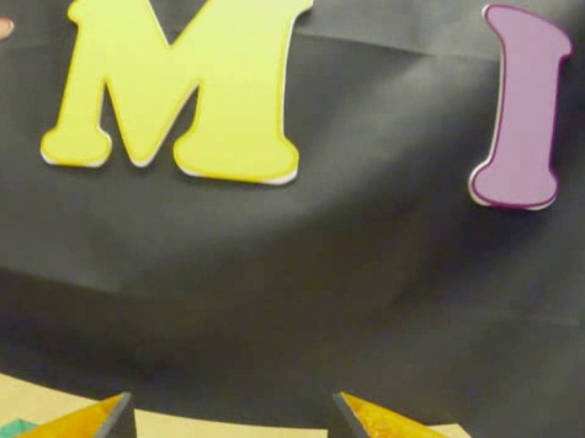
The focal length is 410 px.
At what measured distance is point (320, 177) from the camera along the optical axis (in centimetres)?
44.1

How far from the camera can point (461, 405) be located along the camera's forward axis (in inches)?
18.77

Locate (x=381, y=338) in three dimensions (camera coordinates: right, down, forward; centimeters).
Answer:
(11.6, 17.0, 47.0)

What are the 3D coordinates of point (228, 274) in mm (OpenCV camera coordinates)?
(-74, 74, 449)

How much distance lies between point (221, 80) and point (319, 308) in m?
0.33

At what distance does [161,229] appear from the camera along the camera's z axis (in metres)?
0.44

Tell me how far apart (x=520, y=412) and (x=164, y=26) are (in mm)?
803

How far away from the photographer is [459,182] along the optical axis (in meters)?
0.44

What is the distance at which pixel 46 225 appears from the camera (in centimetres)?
43.5

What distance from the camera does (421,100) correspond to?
43.4 centimetres

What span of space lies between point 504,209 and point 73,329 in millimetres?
587

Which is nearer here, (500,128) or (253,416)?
(500,128)

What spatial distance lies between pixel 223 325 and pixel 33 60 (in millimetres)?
509

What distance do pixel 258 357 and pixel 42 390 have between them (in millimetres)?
323

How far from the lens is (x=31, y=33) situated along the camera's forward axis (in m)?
0.45

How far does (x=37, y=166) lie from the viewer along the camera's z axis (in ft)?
1.43

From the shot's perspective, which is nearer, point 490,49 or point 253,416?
point 490,49

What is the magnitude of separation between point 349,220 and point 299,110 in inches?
6.10

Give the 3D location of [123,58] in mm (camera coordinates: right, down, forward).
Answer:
(-213, -243, 443)

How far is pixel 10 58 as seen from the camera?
0.44 m
